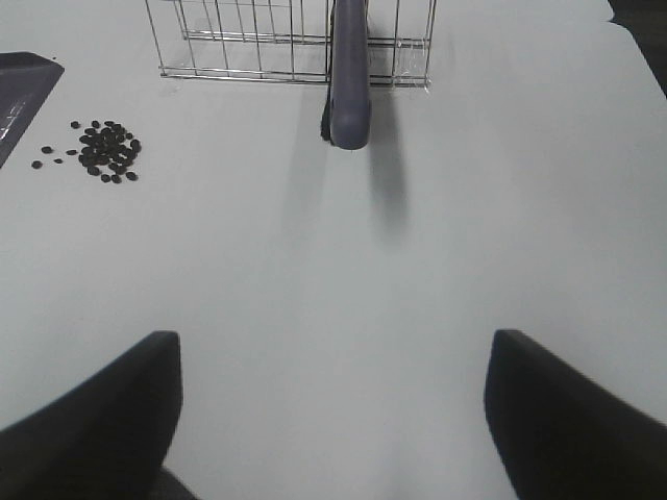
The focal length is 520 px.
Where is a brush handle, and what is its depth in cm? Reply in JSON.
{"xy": [350, 82], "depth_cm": 35.2}
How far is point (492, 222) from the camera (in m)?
0.456
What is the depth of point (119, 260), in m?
0.427
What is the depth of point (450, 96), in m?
0.569
